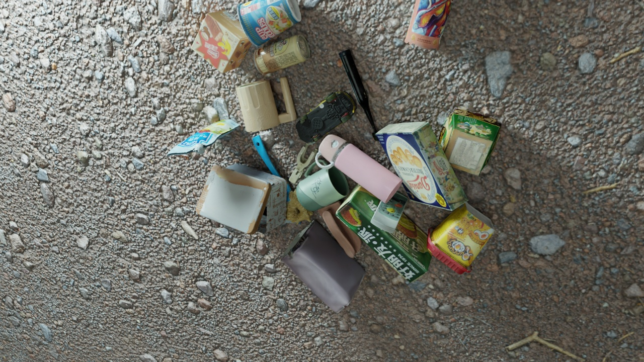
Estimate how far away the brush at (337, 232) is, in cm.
114.2
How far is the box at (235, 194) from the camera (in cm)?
112.7
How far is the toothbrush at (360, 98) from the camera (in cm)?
101.5
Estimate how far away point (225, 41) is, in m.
1.000
